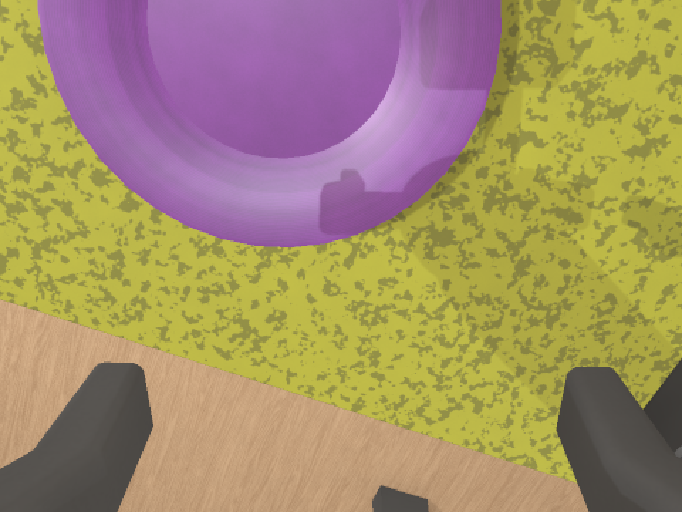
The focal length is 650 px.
In this image, the depth of the plate located at x=274, y=104 is roughly 33.8 centimeters.
The plate located at x=274, y=104 lies at a distance from pixel x=87, y=103 of about 9.4 centimeters.
From the lens, pixel x=87, y=103 is about 32.9 centimeters away.
A straight line from pixel x=41, y=337 to pixel x=23, y=239 would be 130.3 centimeters long.
